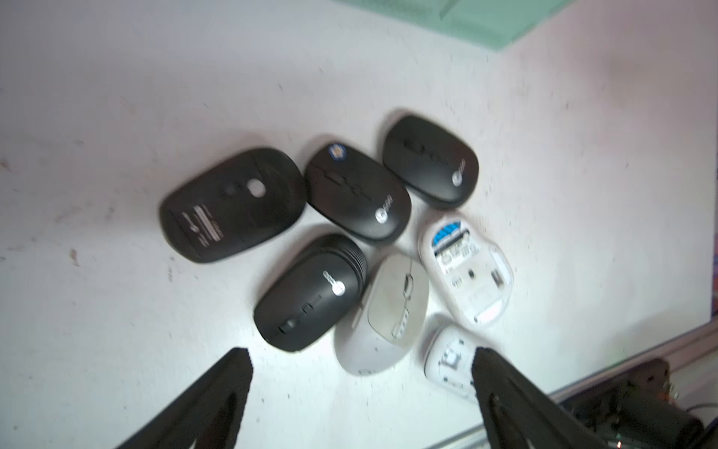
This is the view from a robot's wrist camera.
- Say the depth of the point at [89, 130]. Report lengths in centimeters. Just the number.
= 16.5
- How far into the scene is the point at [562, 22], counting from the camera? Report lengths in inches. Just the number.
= 10.7
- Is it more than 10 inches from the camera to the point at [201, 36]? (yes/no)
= no
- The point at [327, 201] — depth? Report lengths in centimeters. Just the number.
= 19.7
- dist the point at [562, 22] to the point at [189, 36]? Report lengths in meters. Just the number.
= 0.363
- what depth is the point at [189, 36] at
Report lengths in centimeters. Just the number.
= 17.8
